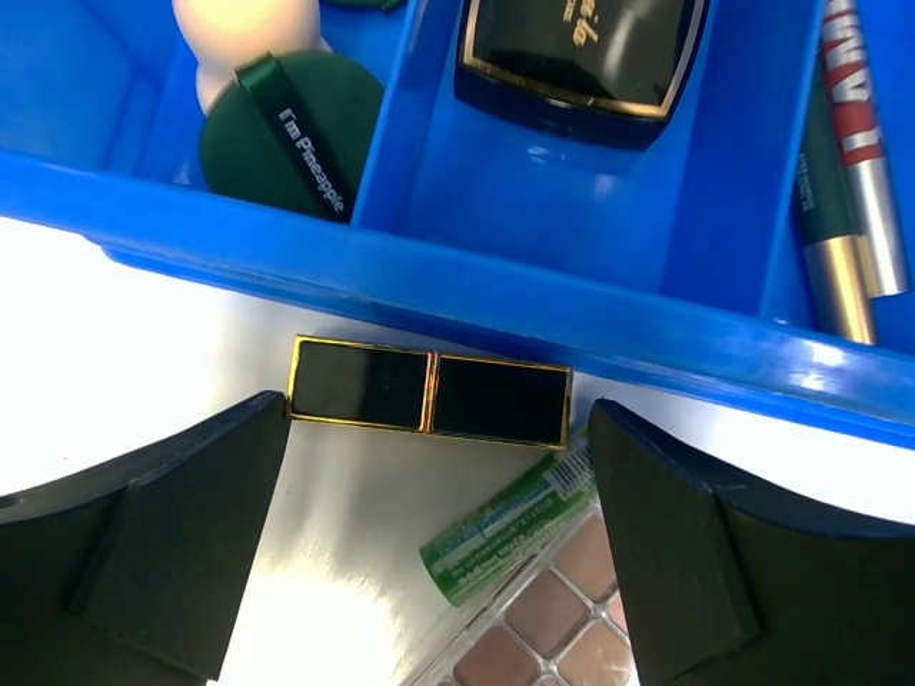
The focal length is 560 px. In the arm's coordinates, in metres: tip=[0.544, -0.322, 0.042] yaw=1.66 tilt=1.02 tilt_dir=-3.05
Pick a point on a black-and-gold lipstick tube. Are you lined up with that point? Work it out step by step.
Black-and-gold lipstick tube: pixel (429, 393)
Where the gripper would land if it went straight down: (434, 410)
Error right in the picture ≈ -0.002 m
Error up in the picture ≈ 0.004 m
Picture right, in the arm's axes = (cos(yaw), sin(yaw)) = (cos(1.66), sin(1.66)) = (-0.089, 0.996)
Picture up, in the arm's axes = (-sin(yaw), cos(yaw)) = (-0.996, -0.089)
Move = error right · picture right + error up · picture up = -0.002 · (-0.089, 0.996) + 0.004 · (-0.996, -0.089) = (-0.004, -0.002) m
Target = tip + move = (0.544, -0.322) + (-0.004, -0.002) = (0.540, -0.324) m
Length of the move = √((-0.004)² + (-0.002)²) = 0.004 m
Lined up (within 0.02 m)? 0.004 < 0.02, so yes
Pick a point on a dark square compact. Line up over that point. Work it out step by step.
Dark square compact: pixel (579, 50)
Where the gripper would land if it went straight down: (434, 410)
Error right in the picture ≈ 0.038 m
Error up in the picture ≈ 0.100 m
Picture right, in the arm's axes = (cos(yaw), sin(yaw)) = (cos(1.66), sin(1.66)) = (-0.089, 0.996)
Picture up, in the arm's axes = (-sin(yaw), cos(yaw)) = (-0.996, -0.089)
Move = error right · picture right + error up · picture up = 0.038 · (-0.089, 0.996) + 0.100 · (-0.996, -0.089) = (-0.103, 0.029) m
Target = tip + move = (0.544, -0.322) + (-0.103, 0.029) = (0.441, -0.293) m
Length of the move = √((-0.103)² + 0.029²) = 0.107 m
Lined up already (within 0.02 m)? 0.107 ≥ 0.02, so no
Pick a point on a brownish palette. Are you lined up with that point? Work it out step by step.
Brownish palette: pixel (551, 636)
Where the gripper would land if it went straight down: (434, 410)
Error right in the picture ≈ 0.033 m
Error up in the picture ≈ -0.064 m
Picture right, in the arm's axes = (cos(yaw), sin(yaw)) = (cos(1.66), sin(1.66)) = (-0.089, 0.996)
Picture up, in the arm's axes = (-sin(yaw), cos(yaw)) = (-0.996, -0.089)
Move = error right · picture right + error up · picture up = 0.033 · (-0.089, 0.996) + (-0.064) · (-0.996, -0.089) = (0.061, 0.039) m
Target = tip + move = (0.544, -0.322) + (0.061, 0.039) = (0.605, -0.283) m
Length of the move = √(0.061² + 0.039²) = 0.072 m
Lined up (within 0.02 m)? 0.072 ≥ 0.02, so no
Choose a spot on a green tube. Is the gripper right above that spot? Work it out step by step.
Green tube: pixel (508, 532)
Where the gripper would land if it went straight down: (434, 410)
Error right in the picture ≈ 0.020 m
Error up in the picture ≈ -0.033 m
Picture right, in the arm's axes = (cos(yaw), sin(yaw)) = (cos(1.66), sin(1.66)) = (-0.089, 0.996)
Picture up, in the arm's axes = (-sin(yaw), cos(yaw)) = (-0.996, -0.089)
Move = error right · picture right + error up · picture up = 0.020 · (-0.089, 0.996) + (-0.033) · (-0.996, -0.089) = (0.031, 0.023) m
Target = tip + move = (0.544, -0.322) + (0.031, 0.023) = (0.575, -0.299) m
Length of the move = √(0.031² + 0.023²) = 0.039 m
Lined up (within 0.02 m)? 0.039 ≥ 0.02, so no
